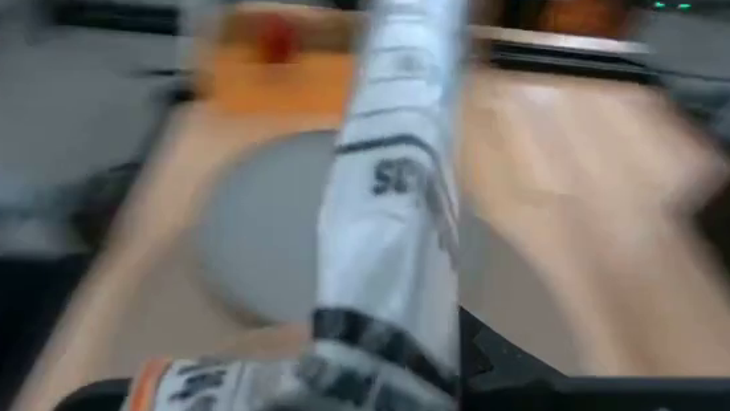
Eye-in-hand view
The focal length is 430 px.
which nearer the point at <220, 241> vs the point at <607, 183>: the point at <220, 241>
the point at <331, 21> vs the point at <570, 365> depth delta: 31.8 cm
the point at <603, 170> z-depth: 53.6 cm
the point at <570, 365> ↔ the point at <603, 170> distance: 29.4 cm
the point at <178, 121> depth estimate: 52.4 cm
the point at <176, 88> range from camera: 55.9 cm
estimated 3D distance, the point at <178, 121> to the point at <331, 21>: 28.1 cm
